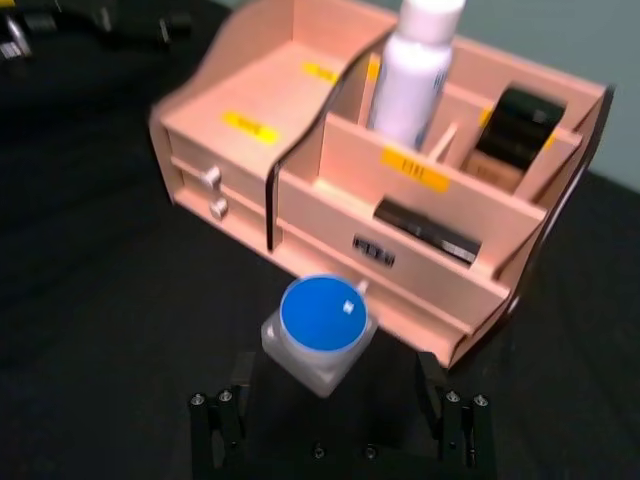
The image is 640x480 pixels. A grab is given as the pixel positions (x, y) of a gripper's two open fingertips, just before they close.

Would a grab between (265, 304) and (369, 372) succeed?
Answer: Yes

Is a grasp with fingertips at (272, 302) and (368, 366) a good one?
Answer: Yes

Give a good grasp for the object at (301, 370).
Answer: [[274, 298], [372, 367]]

